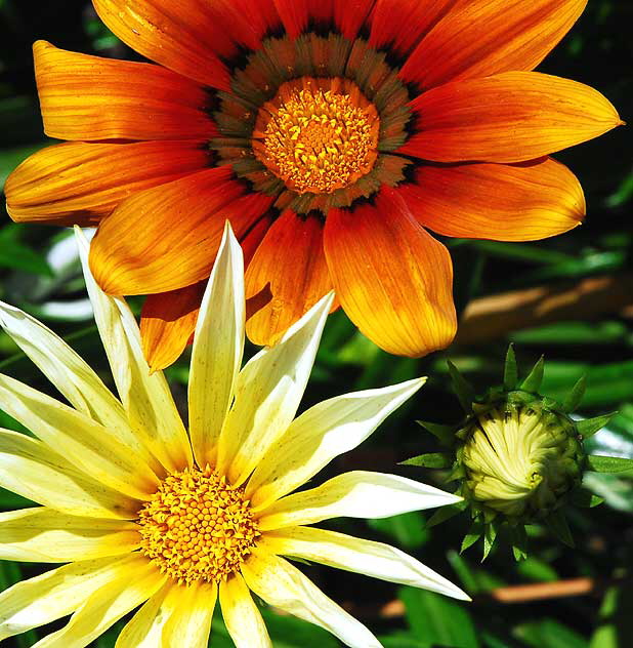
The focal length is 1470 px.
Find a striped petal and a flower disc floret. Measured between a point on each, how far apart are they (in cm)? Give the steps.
Striped petal: at (217, 349), depth ≈ 19.7 cm
Flower disc floret: at (197, 527), depth ≈ 20.3 cm
Gap in the image plane ≈ 2.5 cm
Depth gap = 20.3 - 19.7 = 0.6 cm
Total distance = √(gap in the image plane² + depth gap²) = √(2.5² + 0.6²) = 2.6 cm
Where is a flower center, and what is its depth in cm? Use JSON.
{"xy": [318, 134], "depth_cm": 21.9}
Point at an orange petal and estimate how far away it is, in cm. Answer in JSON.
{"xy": [507, 119], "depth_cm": 19.8}
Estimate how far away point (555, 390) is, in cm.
25.7
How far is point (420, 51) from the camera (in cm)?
20.5
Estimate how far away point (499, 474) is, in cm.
18.8
